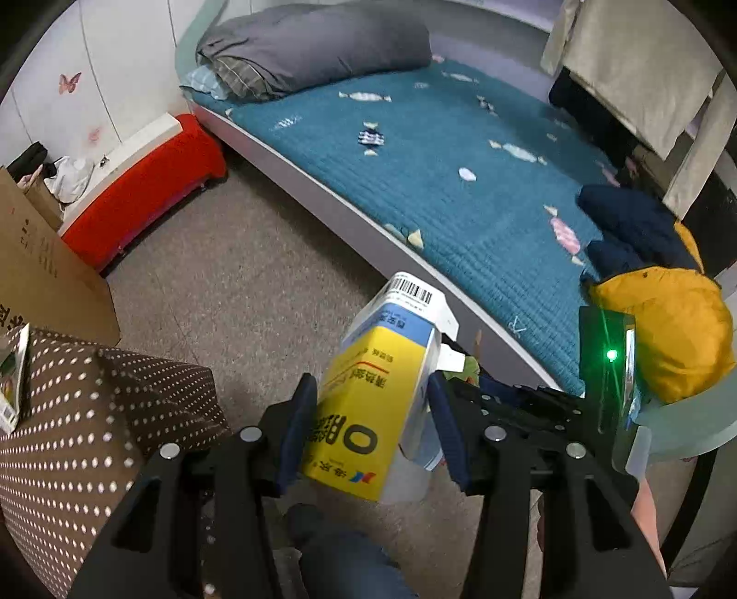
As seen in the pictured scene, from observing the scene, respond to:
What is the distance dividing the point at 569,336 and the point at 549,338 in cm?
4.5

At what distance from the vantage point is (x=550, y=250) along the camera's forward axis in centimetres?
46.7

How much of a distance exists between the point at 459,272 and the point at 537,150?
1.907 feet

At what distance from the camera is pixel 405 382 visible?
98mm

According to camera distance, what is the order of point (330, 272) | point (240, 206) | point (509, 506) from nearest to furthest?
point (509, 506) → point (330, 272) → point (240, 206)

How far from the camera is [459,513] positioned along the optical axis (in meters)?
0.628

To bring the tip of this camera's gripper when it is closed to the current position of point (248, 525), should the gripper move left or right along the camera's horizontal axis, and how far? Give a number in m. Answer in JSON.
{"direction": "left", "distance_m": 0.025}

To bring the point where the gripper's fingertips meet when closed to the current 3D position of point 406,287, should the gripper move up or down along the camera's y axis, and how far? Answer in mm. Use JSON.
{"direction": "up", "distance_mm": 44}

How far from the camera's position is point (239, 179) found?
44.20 inches

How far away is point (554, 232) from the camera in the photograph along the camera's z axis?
490 mm

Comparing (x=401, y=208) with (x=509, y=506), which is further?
(x=401, y=208)

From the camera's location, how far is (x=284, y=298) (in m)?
0.882

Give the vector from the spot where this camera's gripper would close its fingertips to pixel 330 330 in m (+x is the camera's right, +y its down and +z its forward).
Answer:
(-0.120, 0.033, 0.713)

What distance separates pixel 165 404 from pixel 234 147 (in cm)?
96.4

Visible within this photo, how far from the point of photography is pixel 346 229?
0.604 metres

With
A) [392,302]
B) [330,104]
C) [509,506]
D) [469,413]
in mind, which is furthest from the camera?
[330,104]

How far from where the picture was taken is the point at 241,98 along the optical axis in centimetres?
68.5

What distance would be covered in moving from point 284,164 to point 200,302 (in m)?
0.564

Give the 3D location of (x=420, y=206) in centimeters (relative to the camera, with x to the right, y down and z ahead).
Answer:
(9.2, -18.7, 49.8)

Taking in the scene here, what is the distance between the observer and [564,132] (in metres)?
0.752

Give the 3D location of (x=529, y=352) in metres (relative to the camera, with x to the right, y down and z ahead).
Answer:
(0.257, 0.072, 0.402)

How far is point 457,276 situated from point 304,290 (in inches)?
22.45

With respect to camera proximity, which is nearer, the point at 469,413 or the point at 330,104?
the point at 469,413

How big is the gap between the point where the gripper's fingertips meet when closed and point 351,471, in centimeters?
5.5

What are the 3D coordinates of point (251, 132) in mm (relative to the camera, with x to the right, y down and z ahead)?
(-347, -510, 657)

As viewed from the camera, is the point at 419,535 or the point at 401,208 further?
the point at 419,535

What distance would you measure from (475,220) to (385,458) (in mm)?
495
